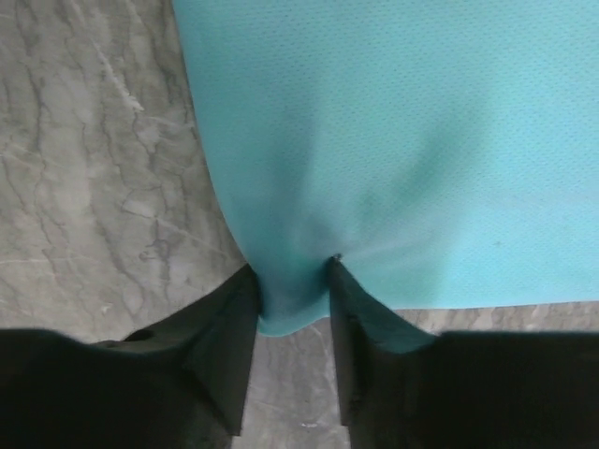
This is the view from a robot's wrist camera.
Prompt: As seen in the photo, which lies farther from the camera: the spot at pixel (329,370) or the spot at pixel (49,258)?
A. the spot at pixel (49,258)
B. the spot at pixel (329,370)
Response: B

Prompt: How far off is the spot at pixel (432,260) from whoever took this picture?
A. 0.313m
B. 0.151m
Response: B

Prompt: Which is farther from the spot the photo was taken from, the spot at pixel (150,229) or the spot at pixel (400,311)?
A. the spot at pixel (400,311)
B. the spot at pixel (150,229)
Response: A

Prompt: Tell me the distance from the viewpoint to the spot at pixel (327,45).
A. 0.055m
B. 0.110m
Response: B

